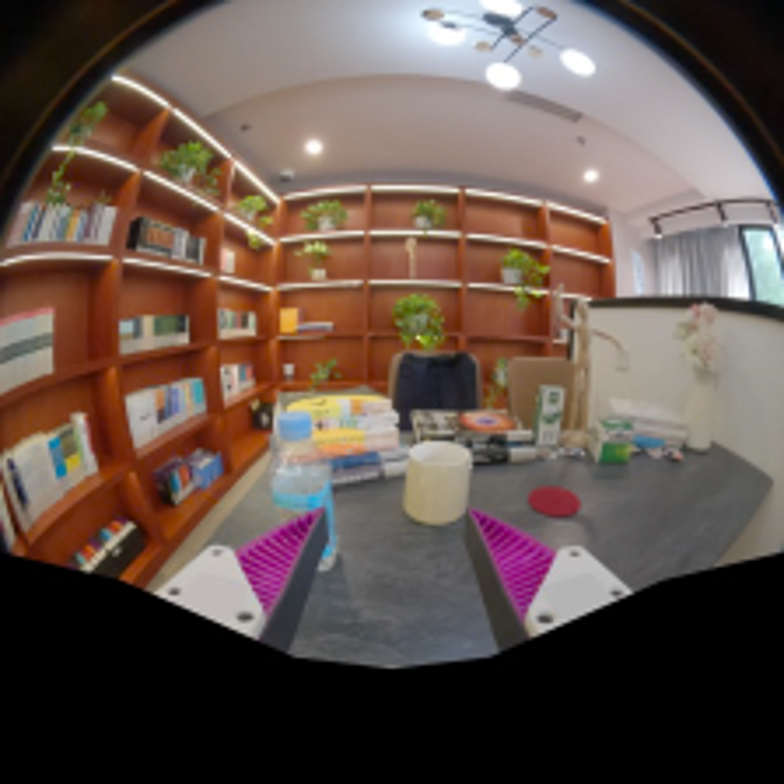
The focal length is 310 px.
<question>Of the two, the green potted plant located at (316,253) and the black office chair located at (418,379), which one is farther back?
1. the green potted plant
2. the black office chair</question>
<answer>1</answer>
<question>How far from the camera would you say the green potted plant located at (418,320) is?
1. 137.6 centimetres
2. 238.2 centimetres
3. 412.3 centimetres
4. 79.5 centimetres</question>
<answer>2</answer>
